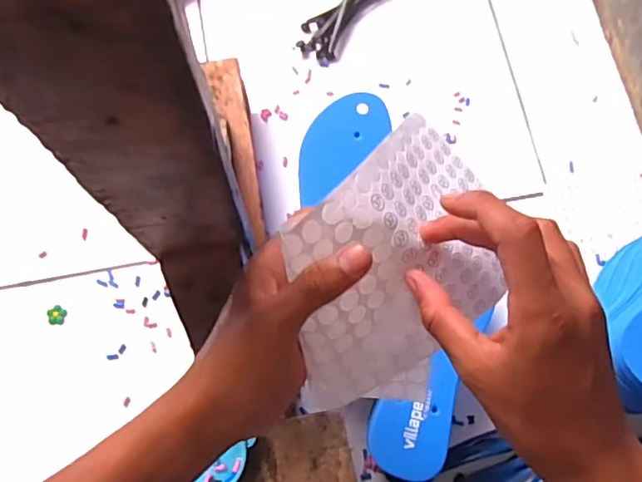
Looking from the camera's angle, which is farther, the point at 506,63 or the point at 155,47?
the point at 506,63

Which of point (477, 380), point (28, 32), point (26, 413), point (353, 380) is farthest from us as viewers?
point (26, 413)

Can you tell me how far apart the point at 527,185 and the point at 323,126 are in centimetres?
29.0

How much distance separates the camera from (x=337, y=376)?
31.5 cm

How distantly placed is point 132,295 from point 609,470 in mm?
531

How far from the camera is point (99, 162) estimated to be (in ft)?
0.81

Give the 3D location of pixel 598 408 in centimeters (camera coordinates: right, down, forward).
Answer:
(12.7, 7.7, 25.1)

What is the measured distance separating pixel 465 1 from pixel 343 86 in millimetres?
215

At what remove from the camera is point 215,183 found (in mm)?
295

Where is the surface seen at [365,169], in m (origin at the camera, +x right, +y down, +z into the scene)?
(0.024, -0.039, 0.299)

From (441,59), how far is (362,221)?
1.713 ft

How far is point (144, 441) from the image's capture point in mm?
270

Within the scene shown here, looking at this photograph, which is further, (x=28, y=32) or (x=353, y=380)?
(x=353, y=380)

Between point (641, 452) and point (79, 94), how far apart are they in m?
0.30

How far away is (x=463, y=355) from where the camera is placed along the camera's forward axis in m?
0.28

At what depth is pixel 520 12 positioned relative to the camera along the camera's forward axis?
748mm

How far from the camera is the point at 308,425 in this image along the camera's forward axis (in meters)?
0.52

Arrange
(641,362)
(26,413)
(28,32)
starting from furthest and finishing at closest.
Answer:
(26,413) → (641,362) → (28,32)

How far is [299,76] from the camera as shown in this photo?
0.72 metres

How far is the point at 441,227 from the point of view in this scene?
29.6 centimetres

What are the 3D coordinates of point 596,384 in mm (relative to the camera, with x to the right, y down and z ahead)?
(126, 65, 250)

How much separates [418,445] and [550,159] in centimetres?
40.1

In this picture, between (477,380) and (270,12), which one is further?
(270,12)
